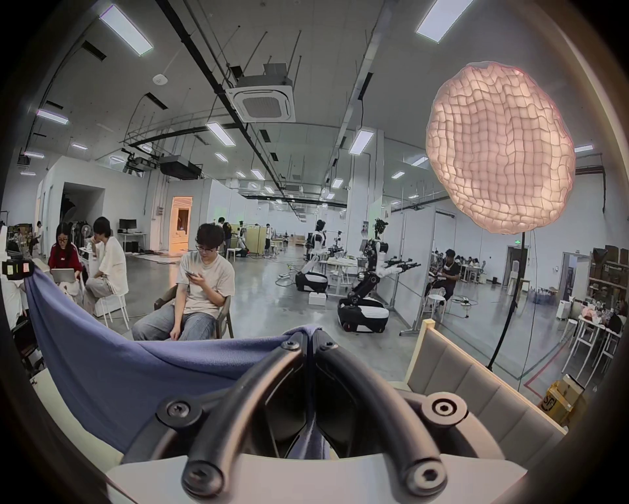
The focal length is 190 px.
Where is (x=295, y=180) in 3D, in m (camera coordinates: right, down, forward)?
(-0.866, -3.255, 8.055)

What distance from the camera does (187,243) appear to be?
6357 millimetres

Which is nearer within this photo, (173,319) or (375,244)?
(173,319)

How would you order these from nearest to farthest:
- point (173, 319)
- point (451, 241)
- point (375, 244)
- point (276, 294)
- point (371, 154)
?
point (173, 319) < point (375, 244) < point (276, 294) < point (371, 154) < point (451, 241)

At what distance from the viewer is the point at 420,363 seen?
739 millimetres

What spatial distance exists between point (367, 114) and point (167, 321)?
623.3 centimetres

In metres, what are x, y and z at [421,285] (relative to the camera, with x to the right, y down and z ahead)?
(1.476, 0.457, 2.290)

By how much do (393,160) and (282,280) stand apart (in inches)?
226.16

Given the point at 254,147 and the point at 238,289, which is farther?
the point at 254,147

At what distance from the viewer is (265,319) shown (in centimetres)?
252.7

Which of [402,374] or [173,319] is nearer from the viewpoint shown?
[173,319]

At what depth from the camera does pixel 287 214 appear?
764.7 centimetres

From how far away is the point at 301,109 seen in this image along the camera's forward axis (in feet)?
15.00

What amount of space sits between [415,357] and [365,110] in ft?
19.14

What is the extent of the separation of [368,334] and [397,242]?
1803 millimetres

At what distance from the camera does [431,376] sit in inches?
24.67

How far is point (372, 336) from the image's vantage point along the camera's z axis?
2.25 metres

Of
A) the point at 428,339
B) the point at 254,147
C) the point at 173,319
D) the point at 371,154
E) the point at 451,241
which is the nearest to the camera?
the point at 428,339

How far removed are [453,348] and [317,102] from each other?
591.9 cm

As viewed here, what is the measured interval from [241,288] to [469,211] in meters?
3.93

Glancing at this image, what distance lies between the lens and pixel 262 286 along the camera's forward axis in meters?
4.02

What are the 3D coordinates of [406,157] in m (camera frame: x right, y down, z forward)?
(3.437, -3.565, 5.887)

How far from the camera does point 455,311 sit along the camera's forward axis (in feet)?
10.47
